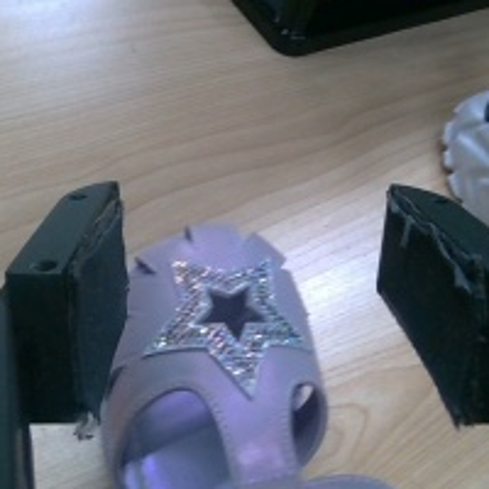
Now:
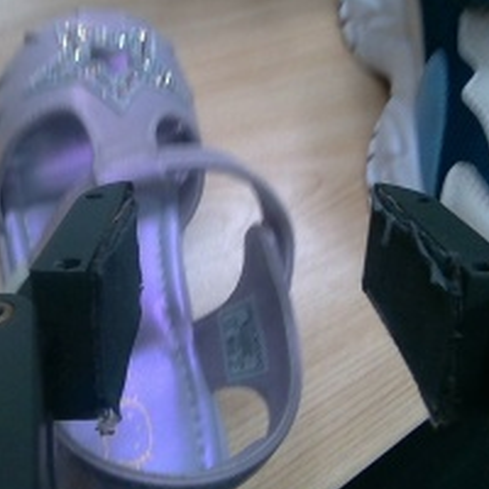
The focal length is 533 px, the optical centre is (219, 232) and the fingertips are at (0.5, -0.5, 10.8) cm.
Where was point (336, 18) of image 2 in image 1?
[439, 162]
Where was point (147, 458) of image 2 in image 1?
out of view
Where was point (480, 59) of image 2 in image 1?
out of view
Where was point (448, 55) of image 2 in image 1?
out of view
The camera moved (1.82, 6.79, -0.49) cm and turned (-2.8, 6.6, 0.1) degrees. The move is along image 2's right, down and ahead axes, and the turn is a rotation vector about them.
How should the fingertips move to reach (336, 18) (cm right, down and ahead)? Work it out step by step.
Match in image 1: (439, 162)
Lens distortion: small
With the camera's turn undone = (439, 162) rotated by (2.8, -6.6, -0.1) degrees = (371, 138)
Parallax in y = 138 - 18 = 120 px
Pixels from centre = 138 - 232 = -94 px
Depth = (focal length * move down - pixels from centre * move ahead) / parallax = (533 * 6.79 - (-94) * (-0.49)) / 120 = (3619.07 - 46.06) / 120 = 3573.01 / 120 = 29.8 cm
Right of the camera = (x - centre x) * depth / focal length = (336 - 219) * 29.8 / 533 = 6.5 cm
Down from the camera = (y - centre y) * depth / focal length = (18 - 232) * 29.8 / 533 = -12.0 cm
Offset = (right, down, depth) - fingertips = (6.5, -12.0, 29.8) - (0.5, -0.5, 10.8) = (6.0, -11.5, 19.0) cm
Between the fingers? no
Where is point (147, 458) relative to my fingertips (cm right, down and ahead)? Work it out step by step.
Match in image 1: out of view, so can't triangulate
Depth by eye: about 14.6 cm
Right of the camera = (x - centre x) * depth / focal length = (147 - 219) * 14.6 / 533 = -2.0 cm
Down from the camera = (y - centre y) * depth / focal length = (458 - 232) * 14.6 / 533 = 6.2 cm
Offset = (right, down, depth) - fingertips = (-2.0, 6.2, 14.6) - (0.5, -0.5, 10.8) = (-2.5, 6.7, 3.8) cm
Between the fingers? no
